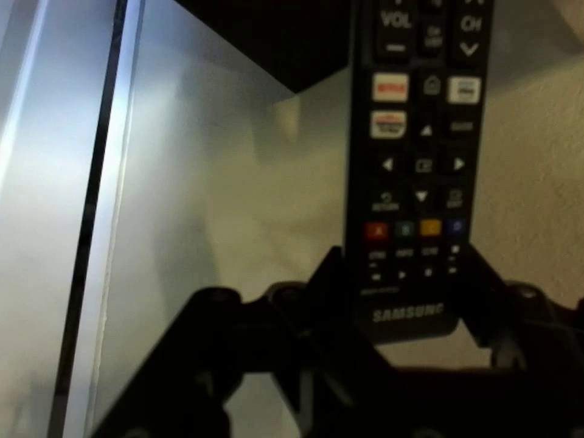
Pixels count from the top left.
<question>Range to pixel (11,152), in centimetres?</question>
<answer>65.6 cm</answer>
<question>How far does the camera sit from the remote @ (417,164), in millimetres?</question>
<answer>132 mm</answer>
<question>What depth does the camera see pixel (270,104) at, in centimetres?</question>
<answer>50.9 cm</answer>
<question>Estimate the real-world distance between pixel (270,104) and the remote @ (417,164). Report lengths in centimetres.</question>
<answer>39.9 cm</answer>
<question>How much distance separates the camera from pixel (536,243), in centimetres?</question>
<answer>28.6 cm</answer>
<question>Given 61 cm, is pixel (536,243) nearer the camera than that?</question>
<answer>yes</answer>
